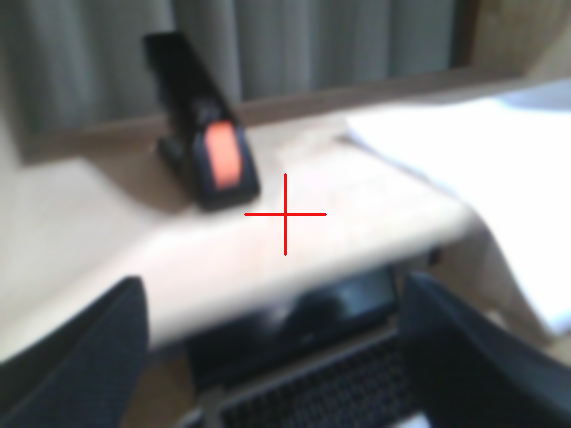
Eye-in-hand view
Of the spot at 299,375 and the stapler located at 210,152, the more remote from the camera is the spot at 299,375.
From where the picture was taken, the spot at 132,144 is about 40.0 centimeters away.
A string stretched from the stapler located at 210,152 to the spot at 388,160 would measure 14.8 centimeters.
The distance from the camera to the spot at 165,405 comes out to 52.3 centimeters.
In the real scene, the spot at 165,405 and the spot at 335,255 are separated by 39.1 centimeters, point to point.
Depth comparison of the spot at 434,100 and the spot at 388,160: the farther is the spot at 434,100.
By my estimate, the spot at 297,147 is 37.5 centimeters from the camera.
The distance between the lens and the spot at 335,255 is 24.0 centimeters.
